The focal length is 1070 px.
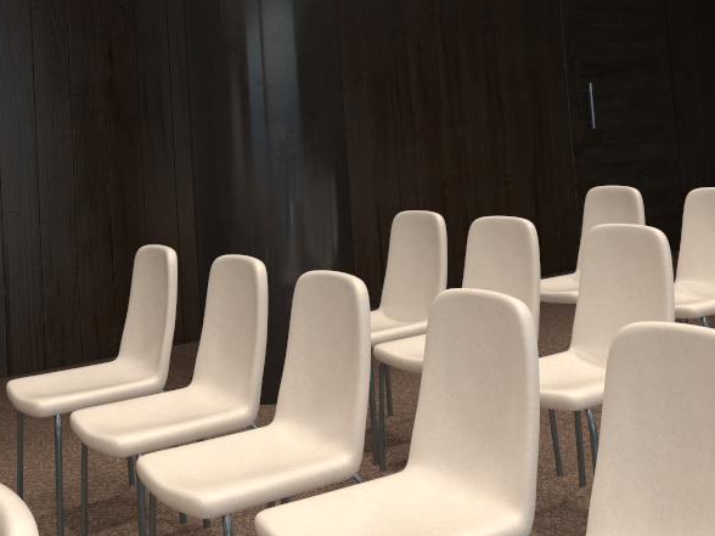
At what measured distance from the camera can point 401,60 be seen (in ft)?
24.9

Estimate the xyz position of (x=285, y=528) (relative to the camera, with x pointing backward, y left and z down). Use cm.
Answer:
(-241, 15, 53)

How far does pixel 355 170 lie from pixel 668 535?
5531 millimetres

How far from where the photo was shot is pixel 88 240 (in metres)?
6.43

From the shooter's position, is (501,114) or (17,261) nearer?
(17,261)

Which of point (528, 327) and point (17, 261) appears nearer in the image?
point (528, 327)

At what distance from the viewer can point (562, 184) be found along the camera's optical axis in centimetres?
852

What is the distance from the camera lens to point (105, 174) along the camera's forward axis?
6.45 m

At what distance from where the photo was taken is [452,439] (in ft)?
8.58

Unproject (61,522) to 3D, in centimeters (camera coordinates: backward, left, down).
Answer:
(-362, 93, 78)

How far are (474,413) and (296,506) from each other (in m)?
0.45

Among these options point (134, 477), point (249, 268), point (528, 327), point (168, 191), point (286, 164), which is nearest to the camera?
point (528, 327)

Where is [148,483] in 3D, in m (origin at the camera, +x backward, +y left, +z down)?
(-2.83, 0.52, 0.52)

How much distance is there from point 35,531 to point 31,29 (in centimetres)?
536

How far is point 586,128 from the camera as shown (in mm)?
8667

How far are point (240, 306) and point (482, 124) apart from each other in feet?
15.9

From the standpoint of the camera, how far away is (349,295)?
2894 mm

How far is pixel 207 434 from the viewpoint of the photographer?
3244 mm

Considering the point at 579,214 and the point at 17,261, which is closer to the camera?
the point at 17,261

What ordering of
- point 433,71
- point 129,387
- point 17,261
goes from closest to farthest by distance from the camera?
1. point 129,387
2. point 17,261
3. point 433,71

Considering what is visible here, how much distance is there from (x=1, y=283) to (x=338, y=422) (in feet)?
12.5

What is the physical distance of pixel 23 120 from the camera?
615 cm

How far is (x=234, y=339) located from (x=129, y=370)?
2.14ft
